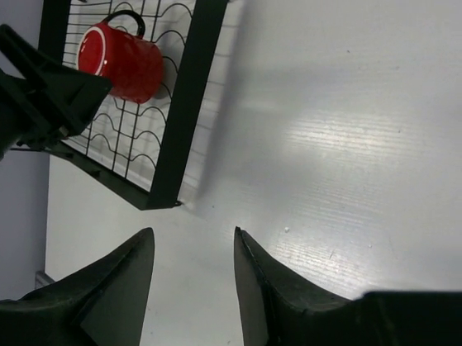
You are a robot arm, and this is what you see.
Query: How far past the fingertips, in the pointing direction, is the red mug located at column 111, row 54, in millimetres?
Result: 300
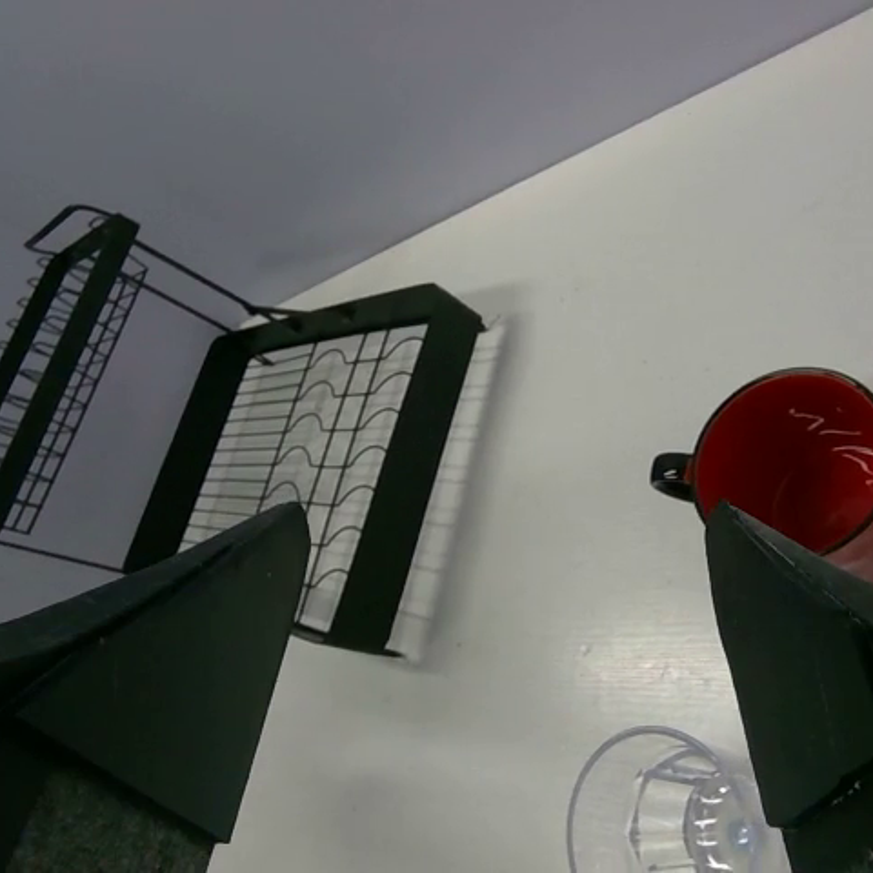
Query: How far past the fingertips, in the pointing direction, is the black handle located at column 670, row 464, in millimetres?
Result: 132
